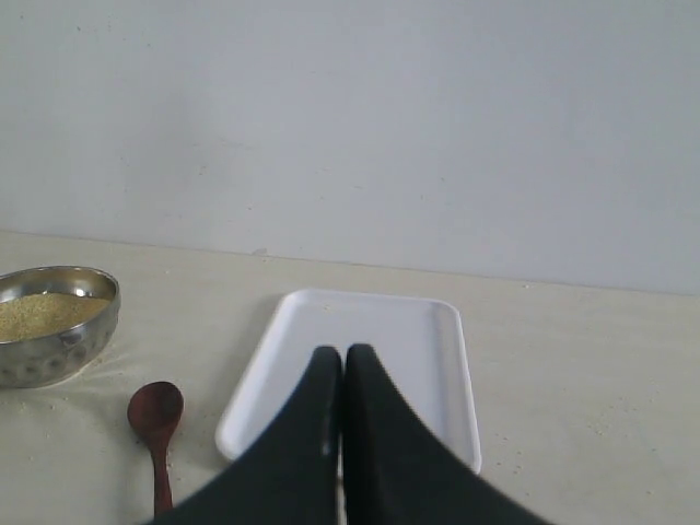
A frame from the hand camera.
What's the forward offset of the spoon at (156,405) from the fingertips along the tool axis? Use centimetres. Close to 26 cm.
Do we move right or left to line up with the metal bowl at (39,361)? My answer: left.
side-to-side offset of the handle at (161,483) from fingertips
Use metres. Close to 0.12 m left.
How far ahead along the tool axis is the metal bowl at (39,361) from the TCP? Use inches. Approx. 11 in.
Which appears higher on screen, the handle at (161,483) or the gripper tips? In the image, the gripper tips appear higher than the handle at (161,483).
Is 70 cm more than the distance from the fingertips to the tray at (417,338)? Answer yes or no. yes
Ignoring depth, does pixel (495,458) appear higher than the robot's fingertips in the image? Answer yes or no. No.
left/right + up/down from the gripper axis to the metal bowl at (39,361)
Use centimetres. Move 24 cm left and 17 cm down.
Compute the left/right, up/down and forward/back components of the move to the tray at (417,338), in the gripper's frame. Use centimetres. Shift 8 cm right, 21 cm down and 38 cm forward.
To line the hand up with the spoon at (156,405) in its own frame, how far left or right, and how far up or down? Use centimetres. It's 15 cm left and 20 cm down.
